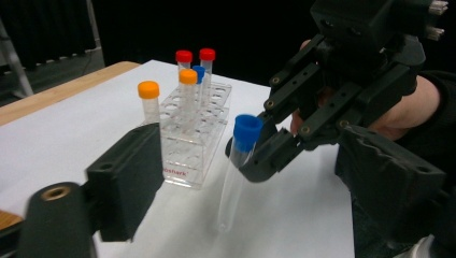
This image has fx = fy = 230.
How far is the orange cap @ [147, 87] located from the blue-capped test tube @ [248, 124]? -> 13.5 cm
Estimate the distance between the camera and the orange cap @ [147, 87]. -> 23.4 cm
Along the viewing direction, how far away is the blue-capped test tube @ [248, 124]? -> 14.5 cm
